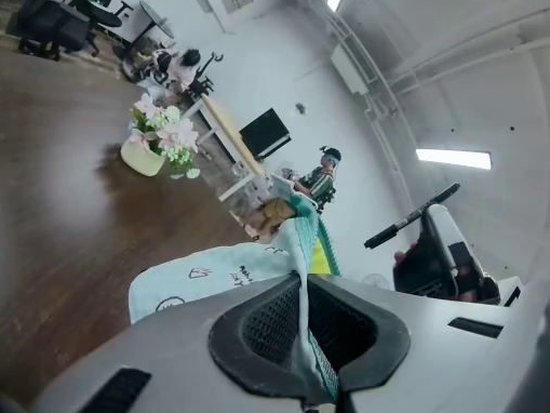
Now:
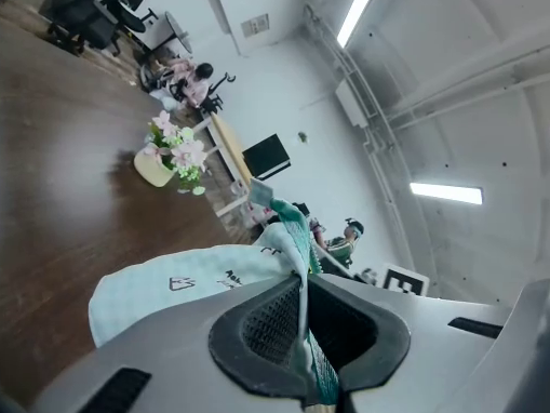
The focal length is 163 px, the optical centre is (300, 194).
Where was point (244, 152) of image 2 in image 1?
[241, 132]
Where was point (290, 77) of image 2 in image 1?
[280, 48]
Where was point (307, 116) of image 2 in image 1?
[303, 86]
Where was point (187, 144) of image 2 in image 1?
[173, 123]
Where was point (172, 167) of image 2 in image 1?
[160, 151]
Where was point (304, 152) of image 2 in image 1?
[303, 125]
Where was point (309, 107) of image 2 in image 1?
[304, 78]
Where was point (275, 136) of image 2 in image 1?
[271, 111]
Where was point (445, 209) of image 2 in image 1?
[452, 175]
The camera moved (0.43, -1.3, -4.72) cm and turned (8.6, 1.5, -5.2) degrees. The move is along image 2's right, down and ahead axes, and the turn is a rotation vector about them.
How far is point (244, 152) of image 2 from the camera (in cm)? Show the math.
Same point in image 1: (241, 132)
Lens distortion: small
Corrected for the turn = (241, 132) rotated by (-8.6, -1.5, 5.2) degrees = (244, 153)
Disparity in y = 153 - 152 = 1 px, too small to triangulate
Estimated depth ≈ 180.7 cm
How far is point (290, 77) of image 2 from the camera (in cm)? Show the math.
Same point in image 1: (280, 48)
Lens distortion: too large to triangulate
Estimated depth ≈ 318.4 cm
